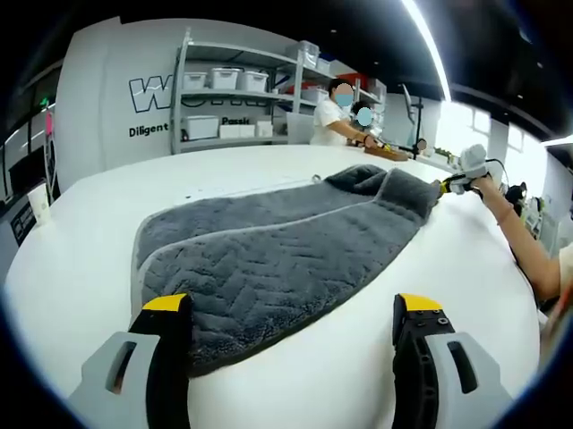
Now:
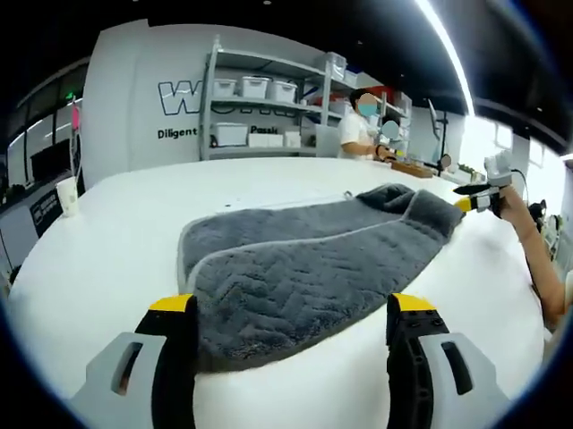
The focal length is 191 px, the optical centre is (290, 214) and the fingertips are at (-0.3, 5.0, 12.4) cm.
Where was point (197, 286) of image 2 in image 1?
[146, 283]
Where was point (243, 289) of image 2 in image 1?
[190, 286]
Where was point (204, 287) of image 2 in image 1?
[153, 284]
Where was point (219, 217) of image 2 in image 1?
[176, 209]
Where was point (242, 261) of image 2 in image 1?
[191, 254]
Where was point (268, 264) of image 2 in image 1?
[218, 257]
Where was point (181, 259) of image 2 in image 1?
[135, 256]
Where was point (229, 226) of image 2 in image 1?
[186, 218]
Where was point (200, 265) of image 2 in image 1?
[149, 261]
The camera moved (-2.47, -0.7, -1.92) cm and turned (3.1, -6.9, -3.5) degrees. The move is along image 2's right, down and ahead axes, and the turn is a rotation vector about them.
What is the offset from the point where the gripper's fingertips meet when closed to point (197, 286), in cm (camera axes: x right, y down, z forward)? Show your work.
Match in image 1: (146, 283)
Lens distortion: too large to triangulate
Estimated depth ≈ 14.2 cm
Right of the camera ≈ -8.0 cm
Down from the camera ≈ 6.3 cm
From the fingertips = (right, down, depth) - fingertips = (-8.0, 6.3, 14.2) - (-0.3, 5.0, 12.4) = (-7.7, 1.3, 1.8) cm
Between the fingers? no
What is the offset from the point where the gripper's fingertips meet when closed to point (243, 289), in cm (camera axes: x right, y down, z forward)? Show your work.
Match in image 1: (190, 286)
Lens distortion: too large to triangulate
Estimated depth ≈ 14.3 cm
Right of the camera ≈ -3.8 cm
Down from the camera ≈ 6.1 cm
From the fingertips = (right, down, depth) - fingertips = (-3.8, 6.1, 14.3) - (-0.3, 5.0, 12.4) = (-3.5, 1.1, 1.9) cm
Between the fingers? no
